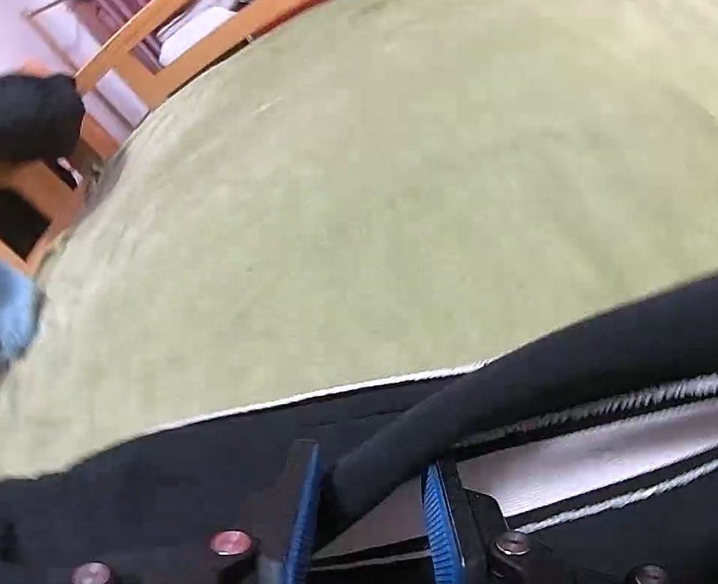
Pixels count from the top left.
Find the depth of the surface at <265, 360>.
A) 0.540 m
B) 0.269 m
B
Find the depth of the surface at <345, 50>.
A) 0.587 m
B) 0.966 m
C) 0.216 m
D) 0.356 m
A
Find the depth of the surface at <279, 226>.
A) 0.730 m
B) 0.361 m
B
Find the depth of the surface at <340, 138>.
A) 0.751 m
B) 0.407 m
B
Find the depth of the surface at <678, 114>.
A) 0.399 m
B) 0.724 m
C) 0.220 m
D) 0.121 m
C
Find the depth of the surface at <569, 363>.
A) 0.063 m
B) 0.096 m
B
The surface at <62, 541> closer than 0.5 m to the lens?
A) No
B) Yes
B
